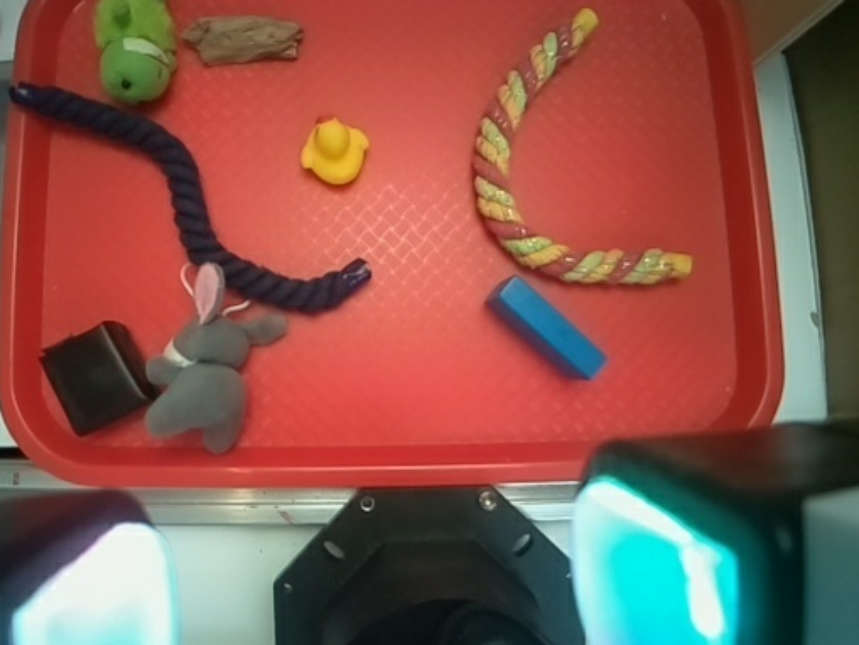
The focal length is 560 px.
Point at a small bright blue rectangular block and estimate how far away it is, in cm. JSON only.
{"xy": [545, 326], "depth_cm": 27.2}
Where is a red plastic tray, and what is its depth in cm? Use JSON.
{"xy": [390, 419], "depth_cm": 28.9}
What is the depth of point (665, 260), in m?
0.288
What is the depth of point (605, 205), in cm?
29.9
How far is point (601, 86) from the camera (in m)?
0.304
